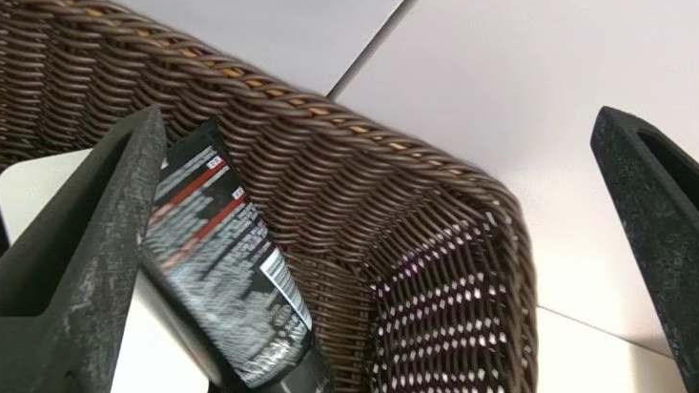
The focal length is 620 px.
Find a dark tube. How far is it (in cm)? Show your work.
Position in the image: (230, 276)
Opposite edges: (165, 319), (284, 261)
Apparent size = sqrt((284 - 165)^2 + (319 - 261)^2) = 132 px
True size ≈ 5.7 cm
Distance = focal length * true size / apparent size = 620 * 5.7 / 132 = 26.8 cm
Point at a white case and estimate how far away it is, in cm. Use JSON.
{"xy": [149, 371], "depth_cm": 24.8}
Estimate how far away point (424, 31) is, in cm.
24.4
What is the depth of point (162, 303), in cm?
26.2
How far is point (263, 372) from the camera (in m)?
0.264
